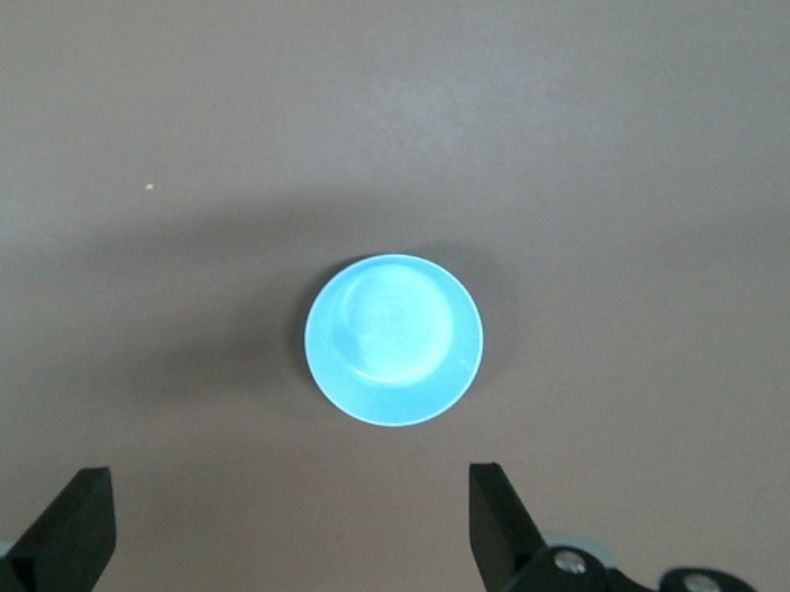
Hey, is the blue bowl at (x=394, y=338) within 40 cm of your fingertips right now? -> Yes.
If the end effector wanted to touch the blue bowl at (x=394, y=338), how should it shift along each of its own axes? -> Right: 6.0 cm, then down: 3.5 cm, then forward: 28.3 cm.
